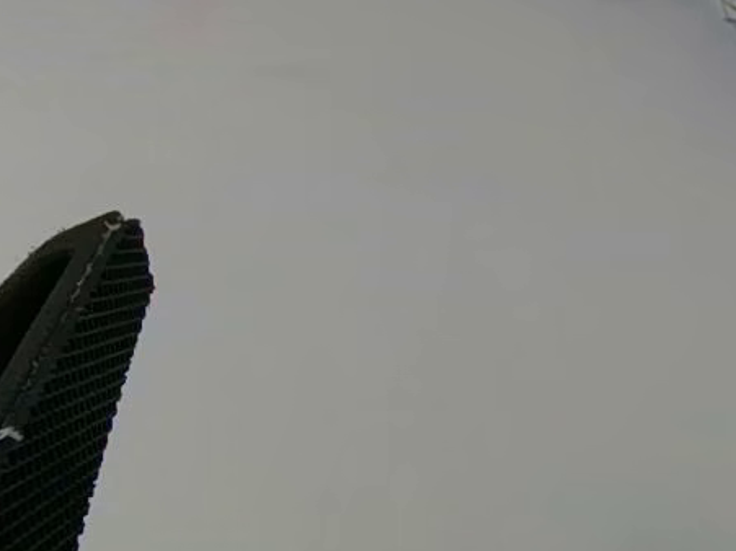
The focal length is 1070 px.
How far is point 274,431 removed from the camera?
0.29m

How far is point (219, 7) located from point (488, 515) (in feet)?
0.98

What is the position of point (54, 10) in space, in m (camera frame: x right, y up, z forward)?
(-0.135, 0.115, 0.475)

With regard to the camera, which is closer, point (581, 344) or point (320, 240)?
point (581, 344)

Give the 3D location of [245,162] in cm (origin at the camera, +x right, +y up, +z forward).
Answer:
(-4.3, 4.1, 38.6)

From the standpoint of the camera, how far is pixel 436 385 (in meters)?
0.30

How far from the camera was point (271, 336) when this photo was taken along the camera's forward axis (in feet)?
1.03

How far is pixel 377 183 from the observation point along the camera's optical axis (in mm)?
377

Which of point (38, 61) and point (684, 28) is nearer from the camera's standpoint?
point (38, 61)

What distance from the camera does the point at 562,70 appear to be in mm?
447

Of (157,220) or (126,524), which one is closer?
(126,524)

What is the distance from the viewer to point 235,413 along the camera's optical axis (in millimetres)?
292

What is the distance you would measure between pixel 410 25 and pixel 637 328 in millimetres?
210

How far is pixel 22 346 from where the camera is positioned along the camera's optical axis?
0.341 feet

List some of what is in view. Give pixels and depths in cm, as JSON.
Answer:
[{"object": "worktop", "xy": [459, 333], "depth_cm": 31.8}]

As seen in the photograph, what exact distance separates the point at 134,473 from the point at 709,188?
22.7 cm

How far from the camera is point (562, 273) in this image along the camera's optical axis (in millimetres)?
341

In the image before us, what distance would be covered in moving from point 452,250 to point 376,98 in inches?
3.96
